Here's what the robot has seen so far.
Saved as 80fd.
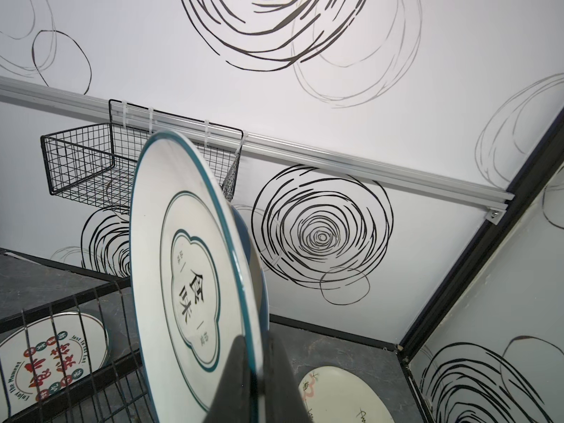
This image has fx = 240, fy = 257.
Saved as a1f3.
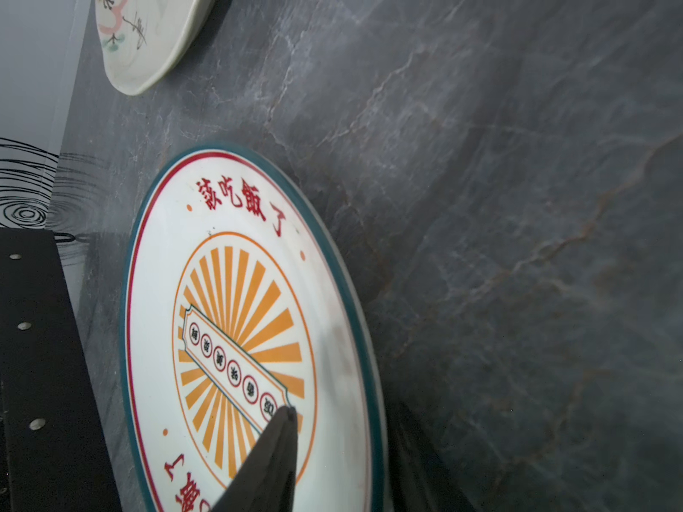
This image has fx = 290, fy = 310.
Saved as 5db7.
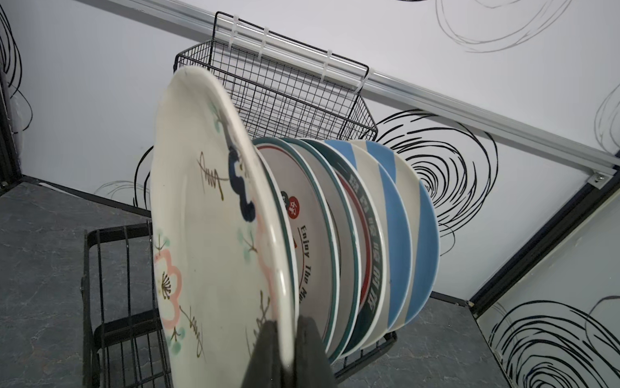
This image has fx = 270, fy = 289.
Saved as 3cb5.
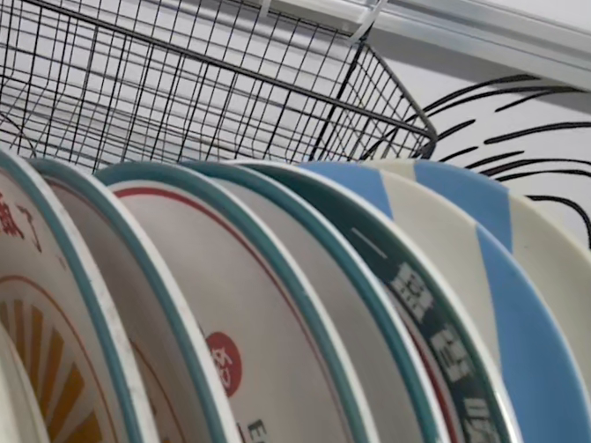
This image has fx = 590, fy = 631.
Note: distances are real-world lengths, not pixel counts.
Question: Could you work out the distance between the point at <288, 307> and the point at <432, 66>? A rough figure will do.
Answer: 39 cm

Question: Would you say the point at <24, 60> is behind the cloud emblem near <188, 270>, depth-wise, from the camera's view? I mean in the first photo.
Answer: Yes

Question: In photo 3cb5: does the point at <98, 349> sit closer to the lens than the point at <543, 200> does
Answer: Yes

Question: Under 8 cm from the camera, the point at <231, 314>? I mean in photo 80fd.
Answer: No

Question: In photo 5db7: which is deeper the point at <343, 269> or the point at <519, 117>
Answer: The point at <519, 117>

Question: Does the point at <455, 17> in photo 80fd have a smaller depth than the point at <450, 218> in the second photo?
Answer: No

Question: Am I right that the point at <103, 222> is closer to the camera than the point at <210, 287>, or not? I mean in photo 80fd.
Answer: No

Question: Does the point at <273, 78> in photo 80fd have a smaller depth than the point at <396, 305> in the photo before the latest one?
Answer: No

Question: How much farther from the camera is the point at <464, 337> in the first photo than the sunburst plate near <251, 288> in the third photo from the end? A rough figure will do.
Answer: 42 cm

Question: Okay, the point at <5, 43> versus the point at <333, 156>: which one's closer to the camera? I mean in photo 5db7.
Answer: The point at <333, 156>

